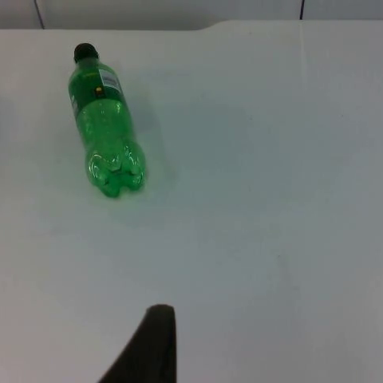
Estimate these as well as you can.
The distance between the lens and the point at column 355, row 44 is 26.9 inches.
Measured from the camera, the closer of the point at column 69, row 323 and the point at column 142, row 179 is the point at column 69, row 323.
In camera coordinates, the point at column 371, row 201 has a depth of 19.7 inches.
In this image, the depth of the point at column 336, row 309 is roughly 16.6 inches.
